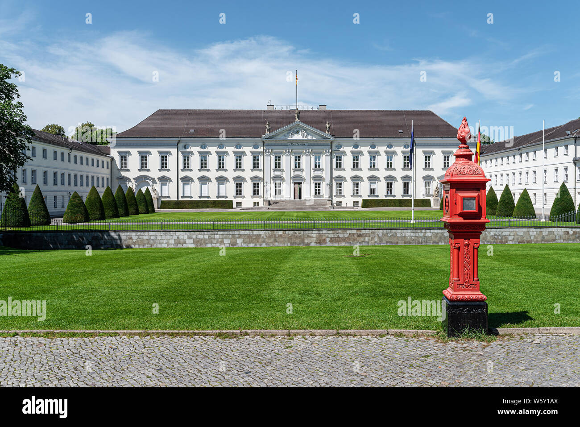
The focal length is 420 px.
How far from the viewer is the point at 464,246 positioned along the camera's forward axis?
7.86 meters

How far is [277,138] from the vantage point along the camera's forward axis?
221 feet

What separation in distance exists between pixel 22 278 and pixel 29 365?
8624mm

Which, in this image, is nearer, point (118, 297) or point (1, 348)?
point (1, 348)

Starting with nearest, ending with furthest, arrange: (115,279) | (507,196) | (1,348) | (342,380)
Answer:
1. (342,380)
2. (1,348)
3. (115,279)
4. (507,196)

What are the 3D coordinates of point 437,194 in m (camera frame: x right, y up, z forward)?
(22.54, 2.93, 64.88)

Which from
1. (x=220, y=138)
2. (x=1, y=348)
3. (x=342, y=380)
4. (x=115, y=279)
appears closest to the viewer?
(x=342, y=380)

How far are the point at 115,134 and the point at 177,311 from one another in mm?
64491

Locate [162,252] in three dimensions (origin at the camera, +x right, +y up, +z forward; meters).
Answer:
(-6.72, -2.07, 22.33)

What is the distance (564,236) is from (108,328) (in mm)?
28134

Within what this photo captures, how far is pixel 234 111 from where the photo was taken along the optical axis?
72.5 m

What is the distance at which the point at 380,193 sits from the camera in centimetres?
6950

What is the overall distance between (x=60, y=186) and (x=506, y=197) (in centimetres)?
5415

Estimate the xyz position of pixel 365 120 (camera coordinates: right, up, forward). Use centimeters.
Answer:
(1274, 1571, 7150)

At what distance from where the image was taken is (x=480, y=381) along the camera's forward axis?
5.71m

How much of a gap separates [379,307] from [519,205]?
35.5 metres

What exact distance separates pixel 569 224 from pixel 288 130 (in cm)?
4444

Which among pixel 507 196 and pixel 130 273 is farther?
pixel 507 196

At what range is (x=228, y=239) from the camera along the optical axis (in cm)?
2670

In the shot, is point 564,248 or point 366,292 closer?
point 366,292

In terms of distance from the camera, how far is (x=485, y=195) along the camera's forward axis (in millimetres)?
7508

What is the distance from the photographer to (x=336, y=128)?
70438 millimetres

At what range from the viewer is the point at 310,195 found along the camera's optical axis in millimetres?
68500
